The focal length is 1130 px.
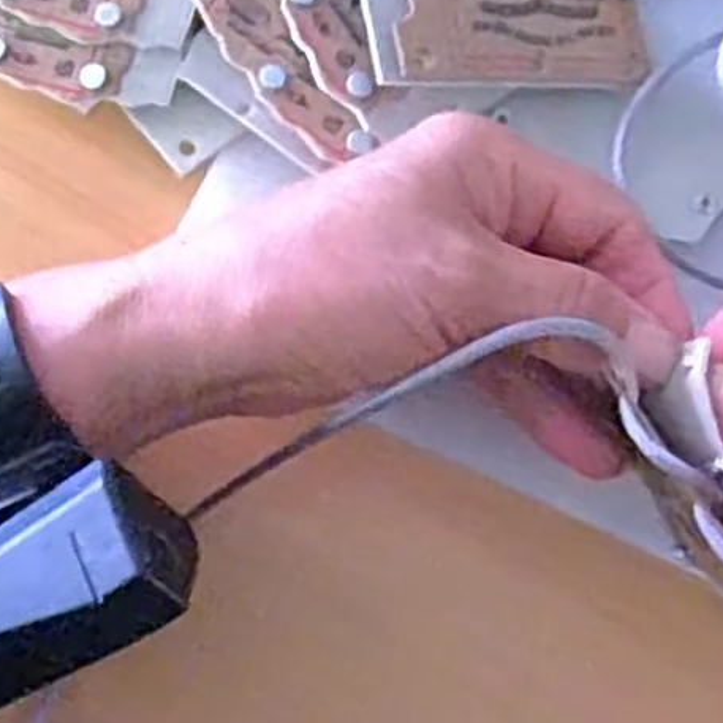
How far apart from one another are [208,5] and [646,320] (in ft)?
0.481

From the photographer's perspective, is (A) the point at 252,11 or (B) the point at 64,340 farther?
(A) the point at 252,11

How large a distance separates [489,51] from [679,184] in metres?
0.067

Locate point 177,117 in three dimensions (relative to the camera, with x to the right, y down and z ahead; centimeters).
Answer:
(-5.2, -6.9, 31.7)

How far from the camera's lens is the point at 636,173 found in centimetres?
32.6

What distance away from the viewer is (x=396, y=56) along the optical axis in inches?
11.72

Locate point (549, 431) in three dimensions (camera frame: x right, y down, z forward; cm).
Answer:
(4.7, 1.8, 29.6)

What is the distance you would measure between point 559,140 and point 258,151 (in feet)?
0.274

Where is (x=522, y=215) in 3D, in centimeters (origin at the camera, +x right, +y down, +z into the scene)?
(3.7, -3.4, 26.8)

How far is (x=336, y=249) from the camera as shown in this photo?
246 mm

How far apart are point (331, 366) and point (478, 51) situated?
10.6 cm

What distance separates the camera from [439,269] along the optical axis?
24.7cm

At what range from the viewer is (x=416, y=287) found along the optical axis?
246 millimetres

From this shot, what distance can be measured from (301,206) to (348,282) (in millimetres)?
22

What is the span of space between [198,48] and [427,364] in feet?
0.397

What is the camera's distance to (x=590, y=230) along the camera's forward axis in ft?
0.897

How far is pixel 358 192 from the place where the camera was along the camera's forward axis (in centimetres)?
25.2

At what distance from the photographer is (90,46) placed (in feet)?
1.018

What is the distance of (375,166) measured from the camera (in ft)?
0.839
